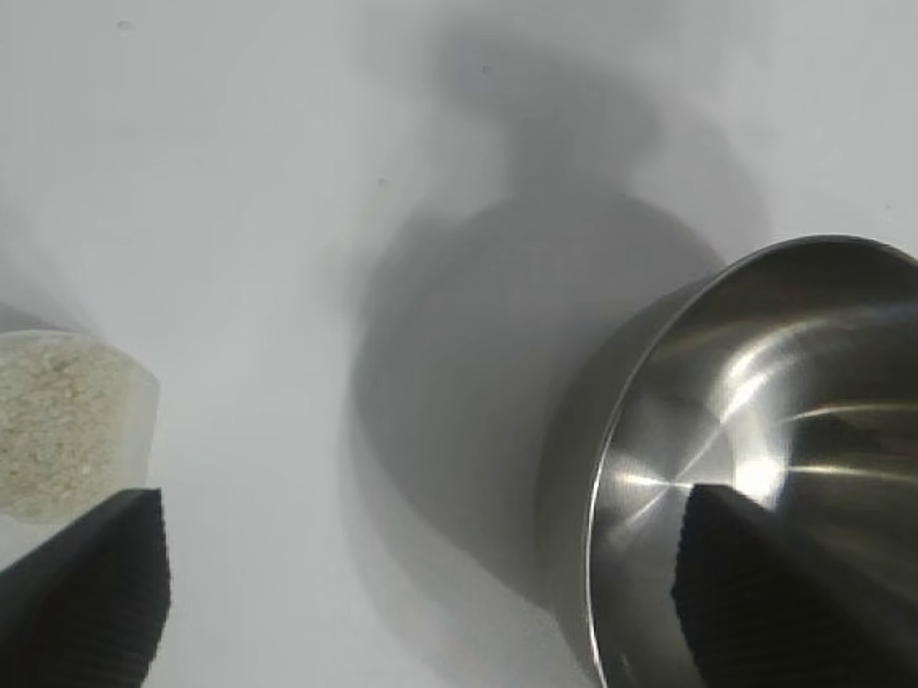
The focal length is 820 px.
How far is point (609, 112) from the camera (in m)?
0.366
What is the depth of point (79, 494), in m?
0.286
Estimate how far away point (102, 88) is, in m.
0.289
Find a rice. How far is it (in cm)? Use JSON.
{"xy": [40, 423], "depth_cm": 28.1}
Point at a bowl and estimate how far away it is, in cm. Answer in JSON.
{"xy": [773, 466], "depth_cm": 37.8}
